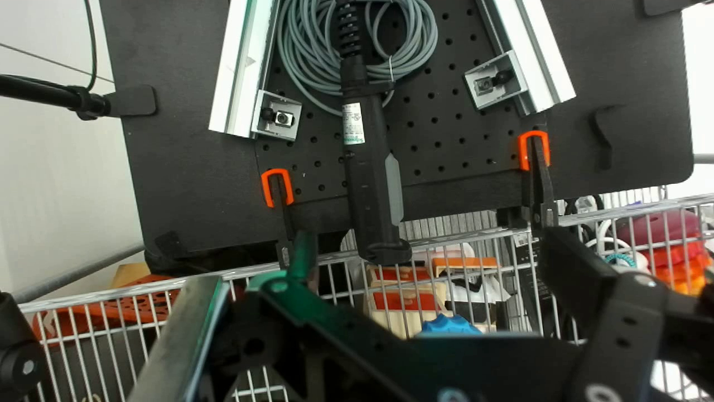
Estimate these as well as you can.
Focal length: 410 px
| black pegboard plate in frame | yes |
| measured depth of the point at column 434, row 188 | 44.9 cm |
